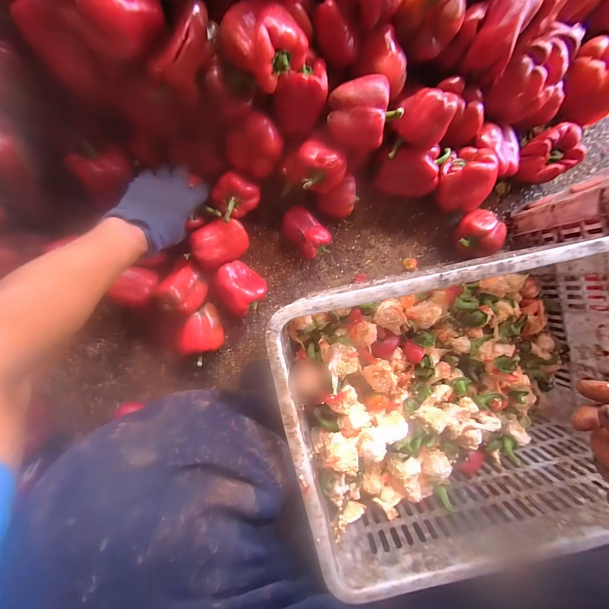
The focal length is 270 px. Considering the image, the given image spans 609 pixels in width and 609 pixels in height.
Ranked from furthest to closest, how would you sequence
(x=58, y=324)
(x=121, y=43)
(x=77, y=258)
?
(x=121, y=43) → (x=77, y=258) → (x=58, y=324)

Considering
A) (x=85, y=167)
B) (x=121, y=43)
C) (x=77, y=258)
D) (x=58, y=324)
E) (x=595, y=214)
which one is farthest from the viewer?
(x=85, y=167)

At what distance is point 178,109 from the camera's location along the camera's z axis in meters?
0.410

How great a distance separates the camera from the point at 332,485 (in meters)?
0.377

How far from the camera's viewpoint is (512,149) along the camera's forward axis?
483 mm

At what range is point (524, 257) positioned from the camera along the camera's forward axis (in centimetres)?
29.2

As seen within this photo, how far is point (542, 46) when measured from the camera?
41.9cm

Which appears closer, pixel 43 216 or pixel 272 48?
pixel 272 48

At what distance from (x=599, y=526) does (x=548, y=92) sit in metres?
0.620

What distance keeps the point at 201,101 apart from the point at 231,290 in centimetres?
29.3

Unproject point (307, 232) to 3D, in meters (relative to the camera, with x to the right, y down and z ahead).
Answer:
(0.005, -0.148, 0.545)

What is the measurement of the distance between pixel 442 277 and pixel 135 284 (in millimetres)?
505

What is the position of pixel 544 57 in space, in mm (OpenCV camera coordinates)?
(382, -394, 422)

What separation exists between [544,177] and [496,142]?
0.396ft

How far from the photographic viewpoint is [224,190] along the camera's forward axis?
0.457 metres

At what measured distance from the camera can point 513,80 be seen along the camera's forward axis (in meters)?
0.442

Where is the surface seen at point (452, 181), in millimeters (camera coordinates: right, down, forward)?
(262, -220, 471)

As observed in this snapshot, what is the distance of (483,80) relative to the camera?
0.437 m

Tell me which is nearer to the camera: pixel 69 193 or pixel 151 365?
pixel 69 193

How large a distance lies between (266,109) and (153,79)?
165 mm

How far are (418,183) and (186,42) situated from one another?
1.327 feet

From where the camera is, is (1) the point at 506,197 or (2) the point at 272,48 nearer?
(2) the point at 272,48

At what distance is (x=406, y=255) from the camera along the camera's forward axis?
1.859ft
